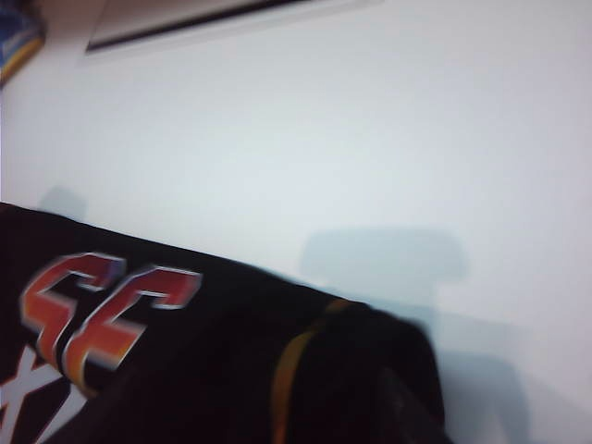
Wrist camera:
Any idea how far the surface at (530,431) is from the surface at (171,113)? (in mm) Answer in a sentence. It's about 337 mm.
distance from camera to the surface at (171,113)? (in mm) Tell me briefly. 369 mm, roughly.
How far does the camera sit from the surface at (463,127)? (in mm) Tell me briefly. Depth: 227 mm.
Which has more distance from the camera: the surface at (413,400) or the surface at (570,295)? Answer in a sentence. It's the surface at (570,295).
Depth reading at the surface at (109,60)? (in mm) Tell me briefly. Close to 462 mm.
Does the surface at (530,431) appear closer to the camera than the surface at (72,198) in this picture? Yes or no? Yes
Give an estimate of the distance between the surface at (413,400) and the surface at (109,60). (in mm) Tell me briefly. Looks like 491 mm.
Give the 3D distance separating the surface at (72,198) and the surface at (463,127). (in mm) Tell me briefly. About 352 mm, straight-line.
